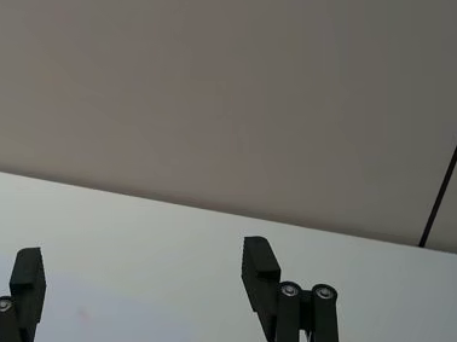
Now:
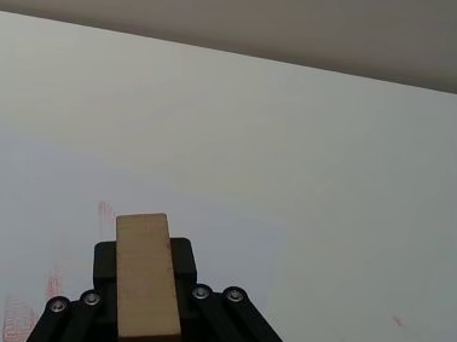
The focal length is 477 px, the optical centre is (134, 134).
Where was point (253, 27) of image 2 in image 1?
[168, 188]
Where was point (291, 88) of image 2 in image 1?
[189, 232]
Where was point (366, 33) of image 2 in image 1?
[239, 192]
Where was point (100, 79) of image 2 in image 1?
[65, 229]
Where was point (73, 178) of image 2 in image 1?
[48, 296]
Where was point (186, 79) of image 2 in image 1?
[121, 227]
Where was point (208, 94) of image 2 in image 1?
[135, 238]
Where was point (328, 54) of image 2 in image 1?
[218, 206]
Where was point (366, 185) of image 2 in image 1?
[229, 294]
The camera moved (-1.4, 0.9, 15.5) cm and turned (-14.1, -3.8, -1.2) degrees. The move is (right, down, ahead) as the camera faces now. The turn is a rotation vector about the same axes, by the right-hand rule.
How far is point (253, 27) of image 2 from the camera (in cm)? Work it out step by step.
Same point in image 1: (168, 188)
Lens distortion: small
With the camera's turn undone = (168, 188) rotated by (14.1, 3.8, 1.2) degrees = (200, 71)
Shift in x = 200 − 253 = -53 px
Pixels from centre = 200 − 134 = 66 px
Depth = (focal length × move right − pixels from centre × move ahead) ÷ shift = (477 × (-1.4) − 66 × 15.5) ÷ (-53) = (-667.8 − 1023) ÷ (-53) = -1690.8 ÷ (-53) = 31.9 cm
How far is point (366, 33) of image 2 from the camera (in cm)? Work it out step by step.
Same point in image 1: (239, 192)
Lens distortion: small
With the camera's turn undone = (239, 192) rotated by (14.1, 3.8, 1.2) degrees = (273, 77)
Shift in x = 273 − 366 = -93 px
Pixels from centre = 273 − 134 = 139 px
Depth = (focal length × move right − pixels from centre × move ahead) ÷ shift = (477 × (-1.4) − 139 × 15.5) ÷ (-93) = (-667.8 − 2154.5) ÷ (-93) = -2822.3 ÷ (-93) = 30.3 cm
